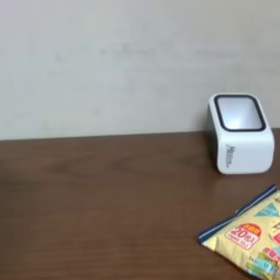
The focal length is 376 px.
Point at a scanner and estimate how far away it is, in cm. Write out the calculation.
Pixel: (240, 133)
Edges: (214, 134), (272, 134)
Size in pixels = 272 - 214 = 58 px
Physical size ≈ 8.6 cm
Distance = focal length * physical size / size in pixels = 376 * 8.6 / 58 = 55.8 cm
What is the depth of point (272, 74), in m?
0.655
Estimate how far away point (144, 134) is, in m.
0.662
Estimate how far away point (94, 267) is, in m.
0.400
